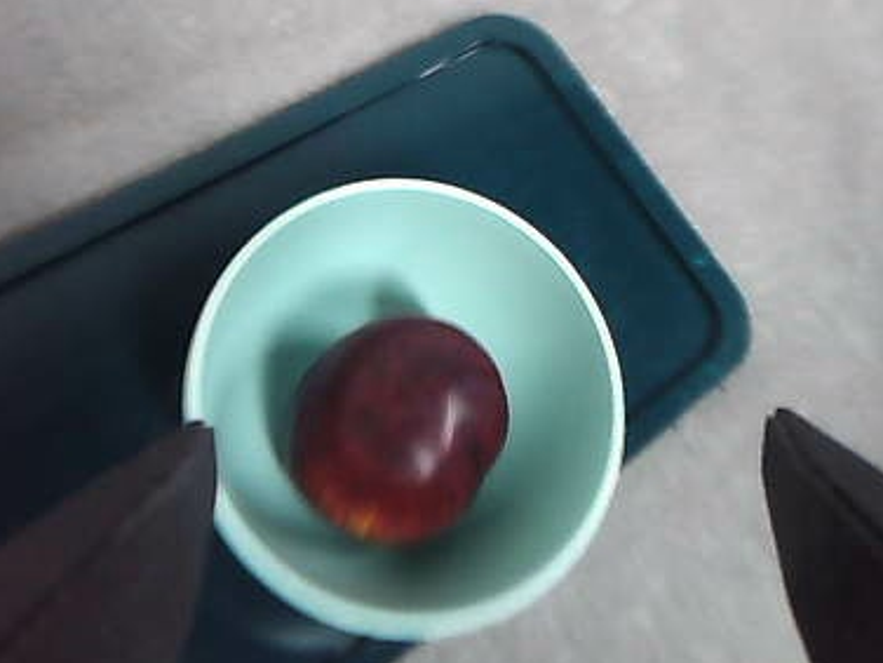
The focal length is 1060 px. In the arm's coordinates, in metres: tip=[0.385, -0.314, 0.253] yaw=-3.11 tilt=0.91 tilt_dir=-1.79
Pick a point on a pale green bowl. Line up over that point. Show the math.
Pale green bowl: pixel (374, 248)
Spot straight below the gripper: (274, 655)
Gap right in the picture ≈ 0.016 m
Gap up in the picture ≈ 0.115 m
Picture right, in the arm's axes = (cos(yaw), sin(yaw)) = (cos(-3.11), sin(-3.11)) = (-1.000, -0.032)
Picture up, in the arm's axes = (-sin(yaw), cos(yaw)) = (0.032, -1.000)
Move = gap right × picture right + gap up × picture up = 0.016 × (-1.000, -0.032) + 0.115 × (0.032, -1.000) = (-0.012, -0.116) m
Target = tip + move = (0.385, -0.314) + (-0.012, -0.116) = (0.373, -0.430) m
Length of the move = √((-0.012)² + (-0.116)²) = 0.117 m
Already lined up (within 0.02 m)? 0.117 ≥ 0.02, so no
